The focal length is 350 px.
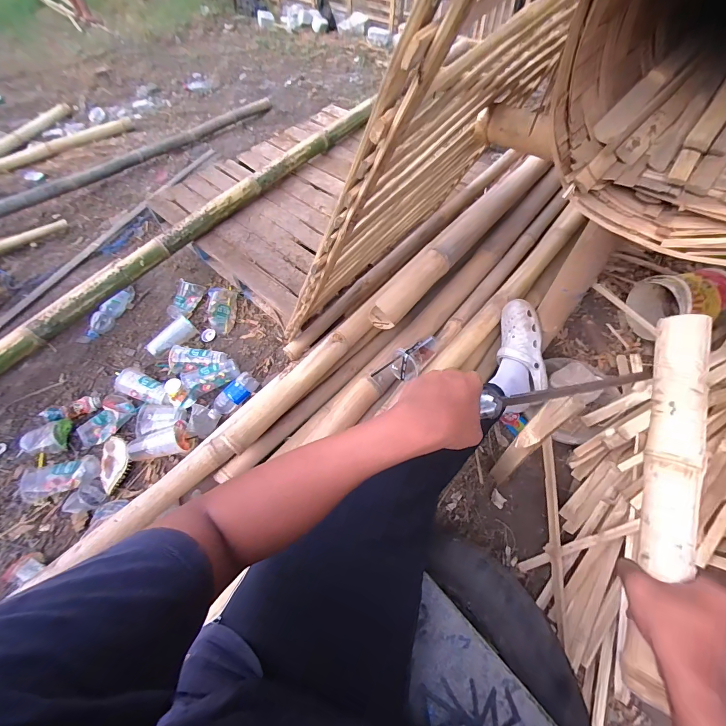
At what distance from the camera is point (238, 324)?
123.0 centimetres

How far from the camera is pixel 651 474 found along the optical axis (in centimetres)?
39.7

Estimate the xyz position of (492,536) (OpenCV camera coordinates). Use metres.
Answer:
(0.306, 0.409, 0.829)

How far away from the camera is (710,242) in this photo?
39.7 centimetres

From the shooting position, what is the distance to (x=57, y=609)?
209mm

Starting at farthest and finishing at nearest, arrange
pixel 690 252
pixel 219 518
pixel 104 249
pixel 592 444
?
pixel 104 249 → pixel 592 444 → pixel 690 252 → pixel 219 518

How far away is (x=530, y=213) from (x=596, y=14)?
2.618 feet

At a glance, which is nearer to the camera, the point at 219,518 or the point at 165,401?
the point at 219,518

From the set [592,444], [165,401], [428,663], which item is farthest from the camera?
[165,401]

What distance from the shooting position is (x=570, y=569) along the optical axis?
0.77 metres

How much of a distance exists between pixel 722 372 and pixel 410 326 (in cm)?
76.0

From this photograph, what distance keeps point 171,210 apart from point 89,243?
17.77 inches

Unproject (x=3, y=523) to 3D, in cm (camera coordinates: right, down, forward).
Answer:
(-85.9, 38.3, 84.0)

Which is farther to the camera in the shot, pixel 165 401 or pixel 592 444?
pixel 165 401

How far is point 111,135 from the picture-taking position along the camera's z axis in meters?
2.02

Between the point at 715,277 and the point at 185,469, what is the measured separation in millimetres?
1447

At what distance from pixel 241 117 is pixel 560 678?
2.70m

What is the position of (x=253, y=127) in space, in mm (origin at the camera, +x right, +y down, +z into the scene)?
(-637, -1364, 2040)

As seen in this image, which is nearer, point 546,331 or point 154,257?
point 546,331

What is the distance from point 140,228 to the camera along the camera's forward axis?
5.058 feet

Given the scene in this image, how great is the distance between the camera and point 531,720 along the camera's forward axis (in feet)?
1.52

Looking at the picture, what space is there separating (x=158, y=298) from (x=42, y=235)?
1.969ft

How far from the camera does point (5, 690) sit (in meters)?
0.17
